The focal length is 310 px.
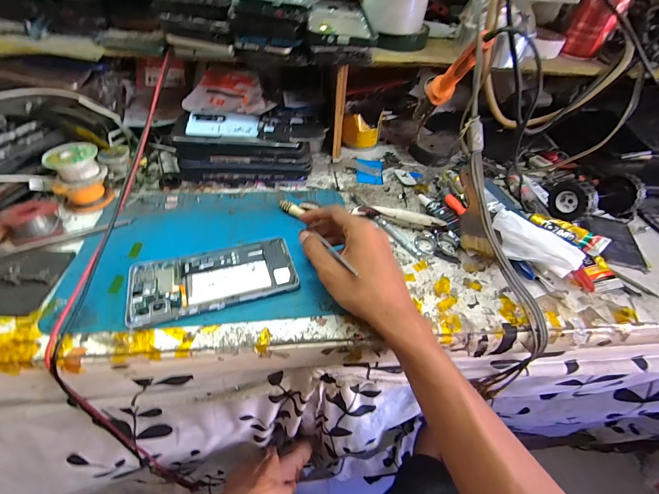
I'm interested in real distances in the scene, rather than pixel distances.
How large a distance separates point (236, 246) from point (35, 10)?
1.187 feet

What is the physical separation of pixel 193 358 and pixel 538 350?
12.98 inches

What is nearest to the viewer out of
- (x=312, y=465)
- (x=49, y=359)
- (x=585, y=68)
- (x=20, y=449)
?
(x=49, y=359)

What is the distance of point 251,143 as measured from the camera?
0.391m

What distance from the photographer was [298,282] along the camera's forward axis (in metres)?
0.316

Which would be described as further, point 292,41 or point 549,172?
point 549,172

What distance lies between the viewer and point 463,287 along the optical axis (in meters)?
0.337

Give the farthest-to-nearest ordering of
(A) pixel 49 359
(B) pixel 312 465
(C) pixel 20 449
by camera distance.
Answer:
(B) pixel 312 465 → (C) pixel 20 449 → (A) pixel 49 359

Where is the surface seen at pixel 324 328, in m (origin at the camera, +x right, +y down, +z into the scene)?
(-0.005, 0.075, 0.291)

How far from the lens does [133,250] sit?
1.116 feet

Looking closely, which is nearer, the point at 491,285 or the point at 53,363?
the point at 53,363

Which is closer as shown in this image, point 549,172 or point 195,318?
point 195,318

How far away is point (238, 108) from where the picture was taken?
45.9 centimetres

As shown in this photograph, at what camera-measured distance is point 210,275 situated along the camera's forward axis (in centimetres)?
31.4

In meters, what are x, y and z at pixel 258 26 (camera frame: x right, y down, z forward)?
(-0.075, -0.235, 0.333)

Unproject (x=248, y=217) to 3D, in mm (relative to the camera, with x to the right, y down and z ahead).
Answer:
(-100, -37, 390)

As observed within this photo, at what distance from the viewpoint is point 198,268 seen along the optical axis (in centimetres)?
31.9

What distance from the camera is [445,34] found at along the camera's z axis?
0.481 meters

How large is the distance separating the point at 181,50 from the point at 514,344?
19.09 inches

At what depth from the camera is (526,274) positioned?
1.136ft

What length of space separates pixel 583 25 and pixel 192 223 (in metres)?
0.621

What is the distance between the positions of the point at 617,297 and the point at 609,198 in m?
0.166

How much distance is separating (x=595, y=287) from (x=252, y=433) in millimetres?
485
